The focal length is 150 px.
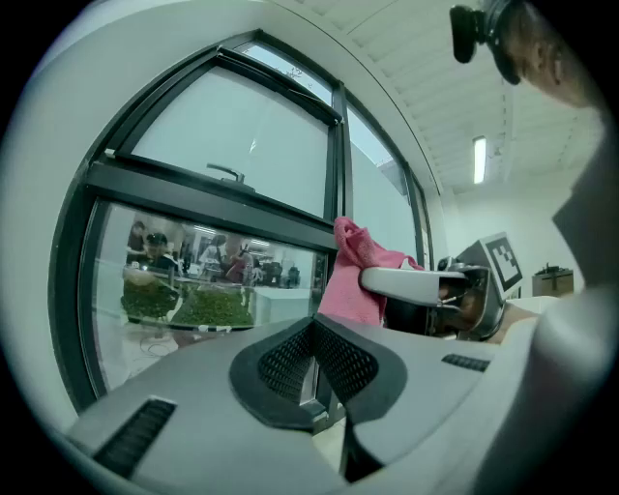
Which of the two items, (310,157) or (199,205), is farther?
(310,157)

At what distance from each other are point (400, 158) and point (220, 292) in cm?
293.1

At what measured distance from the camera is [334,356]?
7.8 centimetres

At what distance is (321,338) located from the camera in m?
0.090

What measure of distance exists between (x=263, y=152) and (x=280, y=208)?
300 mm

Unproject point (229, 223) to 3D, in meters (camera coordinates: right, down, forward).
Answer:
(-0.245, -0.065, 0.396)

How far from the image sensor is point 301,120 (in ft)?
2.357

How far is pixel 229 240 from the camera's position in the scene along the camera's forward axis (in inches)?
18.02

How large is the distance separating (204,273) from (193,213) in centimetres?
19.5

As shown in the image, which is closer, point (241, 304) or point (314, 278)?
point (241, 304)

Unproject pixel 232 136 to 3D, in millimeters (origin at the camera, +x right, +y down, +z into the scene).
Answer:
(-321, -440, 463)

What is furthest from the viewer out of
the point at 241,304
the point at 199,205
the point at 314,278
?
the point at 314,278

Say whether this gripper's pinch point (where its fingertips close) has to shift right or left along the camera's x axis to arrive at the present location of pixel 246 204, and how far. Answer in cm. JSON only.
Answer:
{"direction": "left", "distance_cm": 21.6}

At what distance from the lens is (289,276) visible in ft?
1.950

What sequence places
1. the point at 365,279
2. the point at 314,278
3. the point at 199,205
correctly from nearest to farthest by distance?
the point at 365,279 → the point at 199,205 → the point at 314,278

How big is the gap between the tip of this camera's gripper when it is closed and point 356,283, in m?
0.056

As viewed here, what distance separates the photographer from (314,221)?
57.4cm

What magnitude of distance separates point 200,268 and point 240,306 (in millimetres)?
188

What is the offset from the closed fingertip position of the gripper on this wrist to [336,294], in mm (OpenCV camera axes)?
(17, -2, 36)

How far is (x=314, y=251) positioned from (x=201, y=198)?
19.03 inches

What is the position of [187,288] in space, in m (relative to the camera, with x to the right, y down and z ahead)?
(-0.390, 0.135, 0.362)

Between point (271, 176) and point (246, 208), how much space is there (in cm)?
23.4

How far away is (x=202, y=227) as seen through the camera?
1.309 ft

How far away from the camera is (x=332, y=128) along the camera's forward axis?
85.6 centimetres

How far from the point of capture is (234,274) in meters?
0.462

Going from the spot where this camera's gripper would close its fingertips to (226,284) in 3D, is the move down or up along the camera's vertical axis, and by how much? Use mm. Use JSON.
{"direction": "down", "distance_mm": 79}

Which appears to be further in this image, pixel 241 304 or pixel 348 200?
pixel 348 200
